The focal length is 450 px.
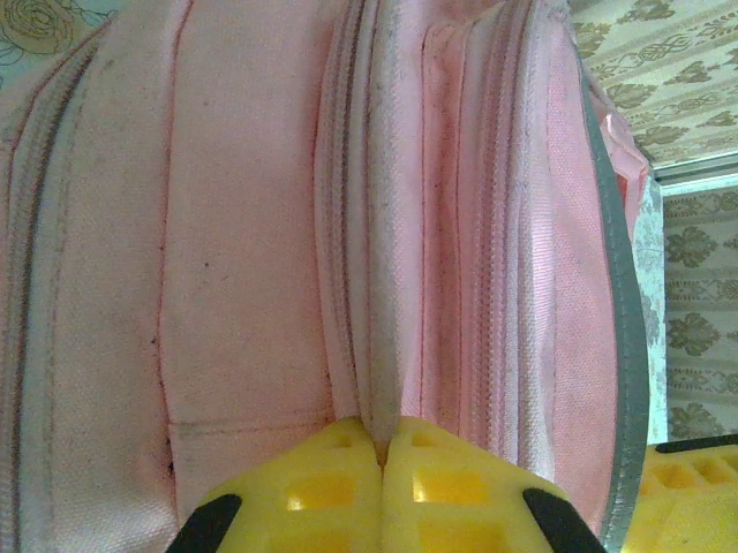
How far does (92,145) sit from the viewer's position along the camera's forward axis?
0.312 ft

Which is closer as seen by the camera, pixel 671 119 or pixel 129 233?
pixel 129 233

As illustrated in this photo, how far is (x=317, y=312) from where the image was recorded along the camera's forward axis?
9.1cm

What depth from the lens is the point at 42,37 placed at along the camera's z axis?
0.558 feet

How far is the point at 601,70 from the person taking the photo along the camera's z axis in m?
0.486

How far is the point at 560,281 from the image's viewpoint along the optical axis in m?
0.103

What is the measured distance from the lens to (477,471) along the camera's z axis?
0.228ft

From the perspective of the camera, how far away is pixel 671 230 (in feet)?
2.458

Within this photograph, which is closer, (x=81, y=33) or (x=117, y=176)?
(x=117, y=176)

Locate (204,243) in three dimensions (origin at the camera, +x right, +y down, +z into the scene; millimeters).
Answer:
(-35, -7, 93)

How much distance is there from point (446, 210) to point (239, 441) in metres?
0.066

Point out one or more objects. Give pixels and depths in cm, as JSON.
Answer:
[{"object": "bag", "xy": [254, 230], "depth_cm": 9.3}]

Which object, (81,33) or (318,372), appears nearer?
(318,372)

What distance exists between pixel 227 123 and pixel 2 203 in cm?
5.1

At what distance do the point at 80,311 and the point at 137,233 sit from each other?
0.020 m

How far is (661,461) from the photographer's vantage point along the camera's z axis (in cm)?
14.3

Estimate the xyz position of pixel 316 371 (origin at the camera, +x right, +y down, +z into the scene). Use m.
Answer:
(-0.011, 0.019, 0.089)

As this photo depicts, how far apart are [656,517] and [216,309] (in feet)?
0.454
